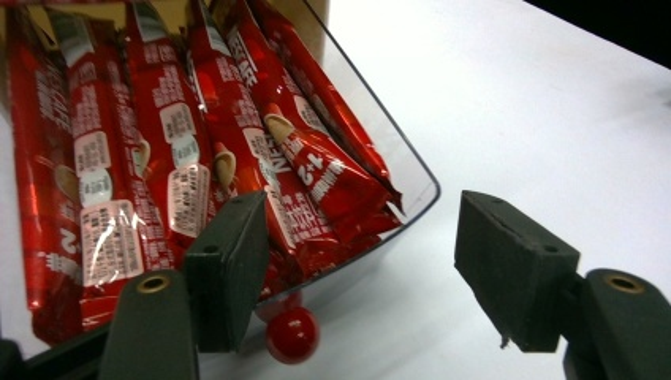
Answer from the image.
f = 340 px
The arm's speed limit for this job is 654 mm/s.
Please report the distance between the lens and the small red knob at (291, 333).
10.4 centimeters
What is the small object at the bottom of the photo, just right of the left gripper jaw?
A shiny red ball or knob
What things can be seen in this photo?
Red wrapped packets, clear container, red ball, black gripper jaws, white surface
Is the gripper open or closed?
Open
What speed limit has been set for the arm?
The arm's speed limit is 654 mm/s.
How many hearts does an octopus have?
Three
